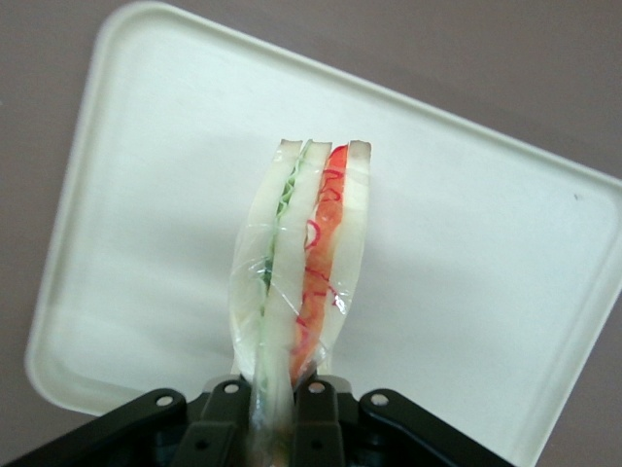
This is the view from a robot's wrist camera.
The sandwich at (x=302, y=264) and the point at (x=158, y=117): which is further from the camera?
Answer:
the point at (x=158, y=117)
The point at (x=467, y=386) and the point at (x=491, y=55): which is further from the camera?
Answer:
the point at (x=467, y=386)
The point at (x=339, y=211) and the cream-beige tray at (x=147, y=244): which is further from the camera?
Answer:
the cream-beige tray at (x=147, y=244)
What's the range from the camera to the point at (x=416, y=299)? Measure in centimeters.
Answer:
27.0 cm
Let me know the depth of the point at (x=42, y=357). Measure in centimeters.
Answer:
25.1 cm
